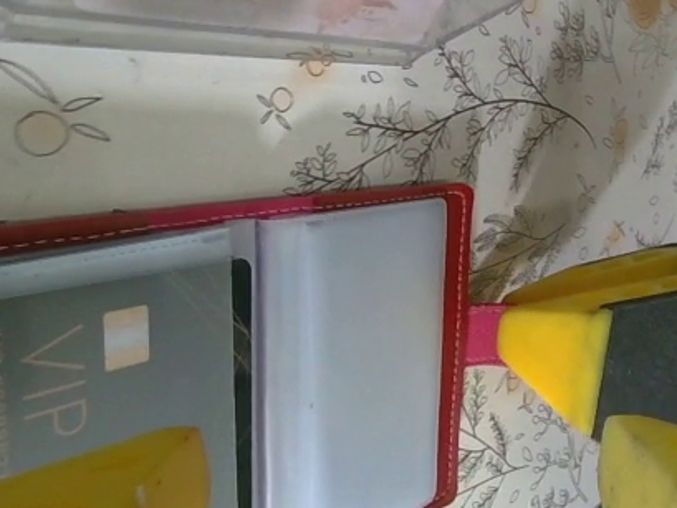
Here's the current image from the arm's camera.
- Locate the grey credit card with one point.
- (88, 358)
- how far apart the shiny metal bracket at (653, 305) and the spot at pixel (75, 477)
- not visible
